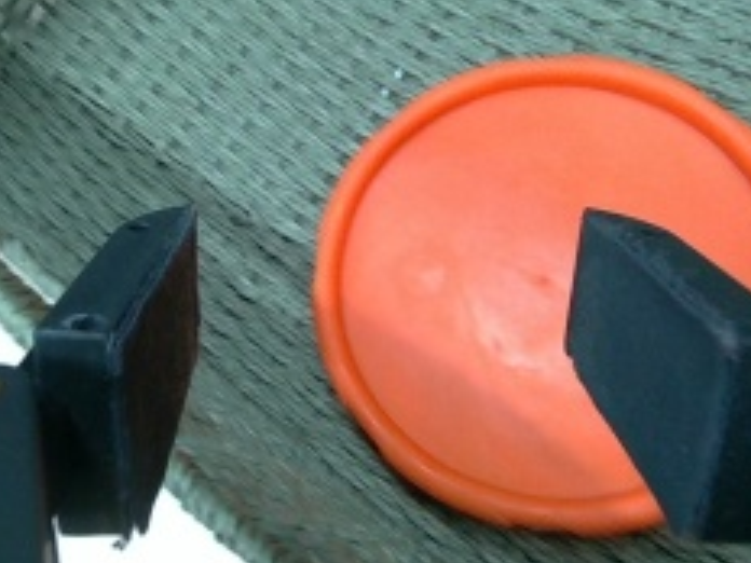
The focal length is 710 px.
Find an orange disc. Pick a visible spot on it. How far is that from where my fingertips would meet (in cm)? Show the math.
Where the fingertips would meet: at (371, 244), depth ≈ 11.2 cm
Orange disc: at (542, 137), depth ≈ 23.3 cm
Forward = object depth - fingertip depth = 23.3 - 11.2 = 12.1 cm
Right of the fingertips ≈ 6.6 cm
Down from the fingertips ≈ -2.8 cm
Straight-line distance = √(forward² + right² + down²) = √(12.1² + 6.6² + (-2.8)²) = 14.1 cm
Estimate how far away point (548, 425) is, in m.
0.203
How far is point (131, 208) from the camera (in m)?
0.298
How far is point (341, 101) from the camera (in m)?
0.284
